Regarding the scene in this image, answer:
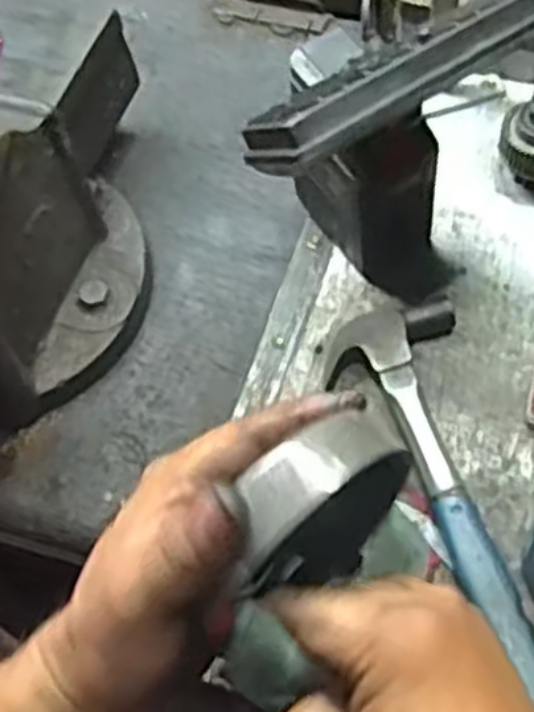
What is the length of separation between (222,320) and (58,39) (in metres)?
0.269

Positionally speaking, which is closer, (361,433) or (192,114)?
(361,433)

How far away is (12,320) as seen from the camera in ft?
2.378

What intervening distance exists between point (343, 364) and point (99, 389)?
0.207 m

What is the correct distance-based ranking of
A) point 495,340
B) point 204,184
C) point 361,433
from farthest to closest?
point 204,184 > point 495,340 > point 361,433

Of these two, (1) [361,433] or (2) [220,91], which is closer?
(1) [361,433]

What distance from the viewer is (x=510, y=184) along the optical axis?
80.4cm

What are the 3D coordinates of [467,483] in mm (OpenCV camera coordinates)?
(148, 93, 690)

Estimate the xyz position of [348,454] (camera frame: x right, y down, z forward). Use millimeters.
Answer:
(31, 37, 358)

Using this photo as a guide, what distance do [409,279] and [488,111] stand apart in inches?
7.87

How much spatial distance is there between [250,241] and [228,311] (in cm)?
7.6

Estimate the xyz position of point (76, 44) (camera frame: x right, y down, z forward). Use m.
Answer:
(-0.156, -0.257, 0.777)

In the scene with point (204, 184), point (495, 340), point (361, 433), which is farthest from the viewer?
point (204, 184)

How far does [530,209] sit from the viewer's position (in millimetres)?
793

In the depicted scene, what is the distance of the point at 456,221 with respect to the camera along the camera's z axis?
795 mm

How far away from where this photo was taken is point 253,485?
35.1cm

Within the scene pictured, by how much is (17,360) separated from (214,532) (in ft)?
1.474

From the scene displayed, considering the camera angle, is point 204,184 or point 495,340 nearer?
point 495,340

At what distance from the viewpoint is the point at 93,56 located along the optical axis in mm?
782

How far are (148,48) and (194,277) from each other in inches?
11.76

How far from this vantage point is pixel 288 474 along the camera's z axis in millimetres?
349

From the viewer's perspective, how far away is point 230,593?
347mm

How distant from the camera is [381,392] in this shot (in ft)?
2.379
